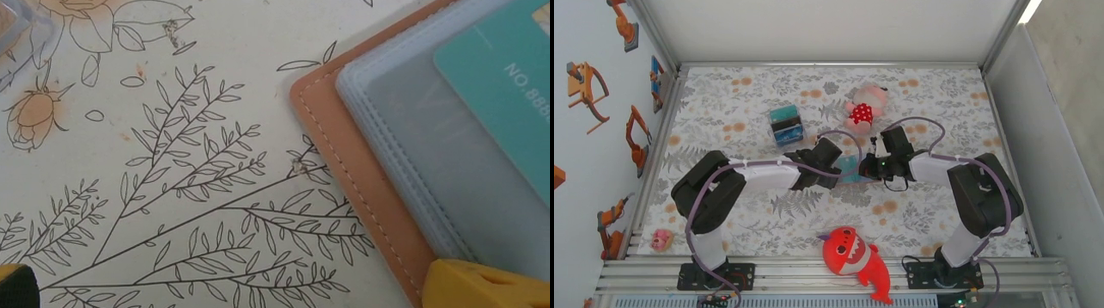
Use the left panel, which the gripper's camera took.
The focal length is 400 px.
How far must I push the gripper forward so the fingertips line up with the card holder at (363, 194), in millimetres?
19 millimetres
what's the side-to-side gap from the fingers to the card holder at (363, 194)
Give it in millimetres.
right: 35 millimetres
